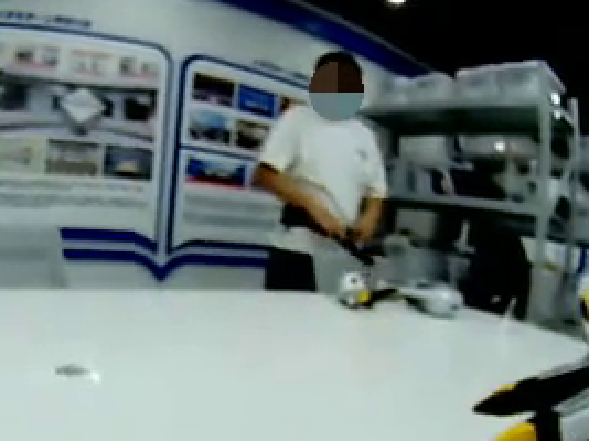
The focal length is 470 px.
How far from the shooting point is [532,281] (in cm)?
199.8

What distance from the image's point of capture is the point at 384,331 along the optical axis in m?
1.043

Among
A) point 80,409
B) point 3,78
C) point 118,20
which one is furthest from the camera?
point 118,20

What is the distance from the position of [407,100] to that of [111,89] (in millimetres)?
1762

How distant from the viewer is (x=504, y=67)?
7.845 feet

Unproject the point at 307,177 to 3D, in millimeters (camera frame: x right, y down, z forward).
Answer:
(53, -160, 1751)

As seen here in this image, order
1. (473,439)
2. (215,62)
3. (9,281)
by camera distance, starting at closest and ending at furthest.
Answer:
(473,439), (9,281), (215,62)

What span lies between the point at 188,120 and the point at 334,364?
6.538 ft

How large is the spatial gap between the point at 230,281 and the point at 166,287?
40.0 centimetres

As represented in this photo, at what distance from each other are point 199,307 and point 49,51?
5.532 feet

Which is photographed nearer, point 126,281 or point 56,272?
point 56,272

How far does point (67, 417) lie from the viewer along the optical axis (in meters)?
0.372

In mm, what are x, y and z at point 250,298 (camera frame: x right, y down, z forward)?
(-116, 206, 1223)

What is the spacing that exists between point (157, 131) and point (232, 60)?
65.3 cm

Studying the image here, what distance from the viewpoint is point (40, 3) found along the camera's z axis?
1.919m

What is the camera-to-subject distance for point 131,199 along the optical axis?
7.424 feet

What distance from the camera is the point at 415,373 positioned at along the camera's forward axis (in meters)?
0.730

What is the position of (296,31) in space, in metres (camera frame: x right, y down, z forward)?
(0.085, -1.228, 2.910)

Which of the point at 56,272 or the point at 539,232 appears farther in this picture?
the point at 539,232

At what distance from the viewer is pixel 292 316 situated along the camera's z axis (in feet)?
3.465

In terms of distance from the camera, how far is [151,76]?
2.301m

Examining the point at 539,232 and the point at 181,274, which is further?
the point at 181,274

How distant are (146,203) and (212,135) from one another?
54.2cm
